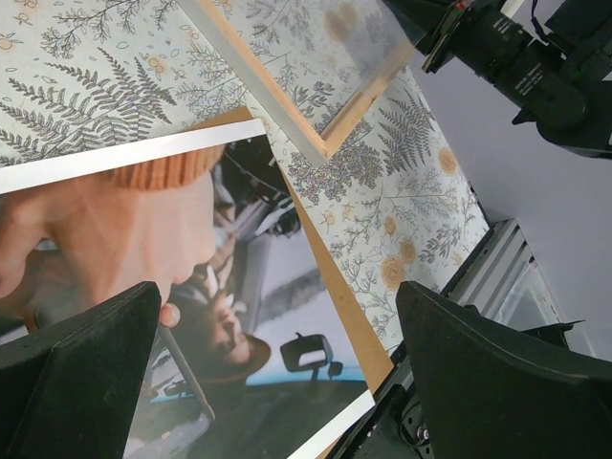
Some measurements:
Camera-to-surface at x=319, y=184 range? Report lengths in mm.
Answer: 431 millimetres.
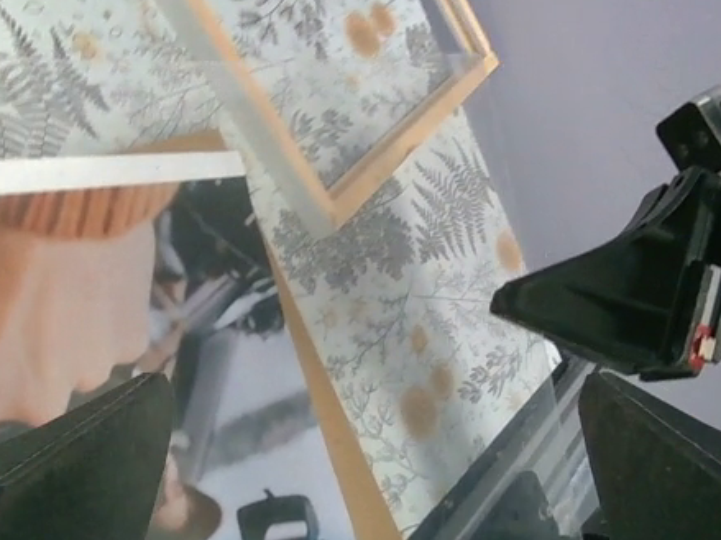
Camera-to-surface at x=169, y=87 range? Report lengths in mm.
Answer: 424 millimetres.
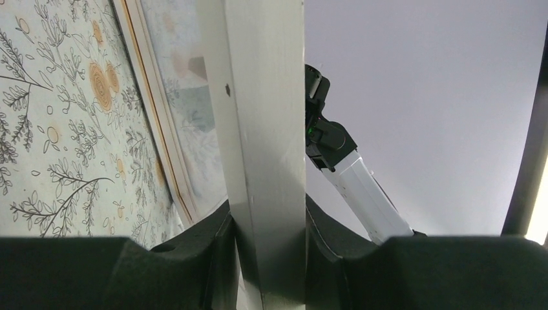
Camera-to-surface at x=442, y=141 range? Report lengths in mm.
Answer: 728 millimetres.
